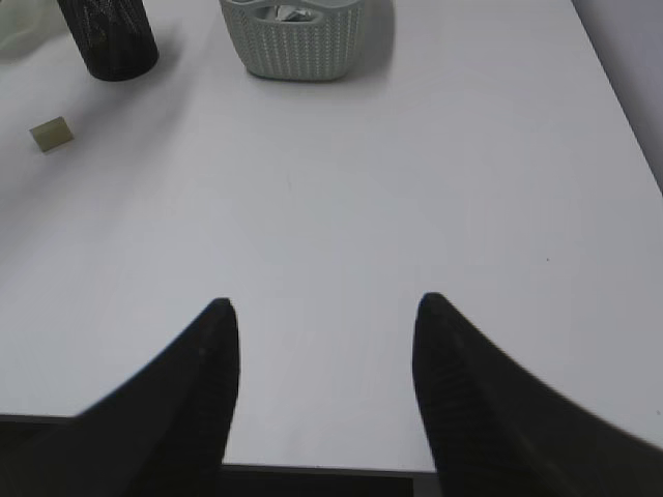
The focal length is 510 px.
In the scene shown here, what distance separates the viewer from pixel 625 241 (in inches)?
15.54

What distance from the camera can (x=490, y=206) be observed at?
0.420m

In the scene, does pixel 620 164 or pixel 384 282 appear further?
pixel 620 164

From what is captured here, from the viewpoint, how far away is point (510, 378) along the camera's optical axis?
83 millimetres

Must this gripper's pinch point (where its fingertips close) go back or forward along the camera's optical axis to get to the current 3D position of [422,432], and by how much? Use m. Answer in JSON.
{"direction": "forward", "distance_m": 0.189}

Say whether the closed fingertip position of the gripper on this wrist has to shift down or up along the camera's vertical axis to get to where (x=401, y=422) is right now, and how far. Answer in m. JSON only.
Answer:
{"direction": "down", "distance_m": 0.093}

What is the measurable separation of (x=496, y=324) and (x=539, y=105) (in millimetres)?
253

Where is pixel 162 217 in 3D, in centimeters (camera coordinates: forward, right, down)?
(42.0, -14.1, -1.0)

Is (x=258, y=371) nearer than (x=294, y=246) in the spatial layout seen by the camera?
Yes

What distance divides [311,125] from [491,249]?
20.7 cm

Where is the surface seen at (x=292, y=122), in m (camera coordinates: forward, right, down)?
(0.492, -0.040, -0.104)

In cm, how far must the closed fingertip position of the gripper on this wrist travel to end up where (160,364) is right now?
4.4

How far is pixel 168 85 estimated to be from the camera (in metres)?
0.533

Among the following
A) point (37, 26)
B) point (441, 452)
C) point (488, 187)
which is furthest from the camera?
point (37, 26)

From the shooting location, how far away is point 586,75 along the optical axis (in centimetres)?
52.5

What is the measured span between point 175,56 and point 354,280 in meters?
0.352

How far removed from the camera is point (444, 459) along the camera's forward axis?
0.327 feet

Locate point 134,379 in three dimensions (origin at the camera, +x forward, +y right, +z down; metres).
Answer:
(0.085, -0.033, 0.025)

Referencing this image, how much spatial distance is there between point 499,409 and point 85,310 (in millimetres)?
358

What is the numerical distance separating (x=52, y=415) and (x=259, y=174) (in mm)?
237

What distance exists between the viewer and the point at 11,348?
13.82 inches

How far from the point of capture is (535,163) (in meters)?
0.450

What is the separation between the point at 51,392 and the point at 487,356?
33.0 centimetres

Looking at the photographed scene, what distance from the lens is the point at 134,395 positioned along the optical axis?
0.260 feet

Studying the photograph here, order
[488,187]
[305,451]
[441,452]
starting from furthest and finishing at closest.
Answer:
1. [488,187]
2. [305,451]
3. [441,452]

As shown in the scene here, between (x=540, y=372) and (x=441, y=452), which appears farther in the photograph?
(x=540, y=372)

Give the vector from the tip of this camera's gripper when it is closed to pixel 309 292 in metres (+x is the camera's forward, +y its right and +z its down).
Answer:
(0.251, -0.017, 0.021)
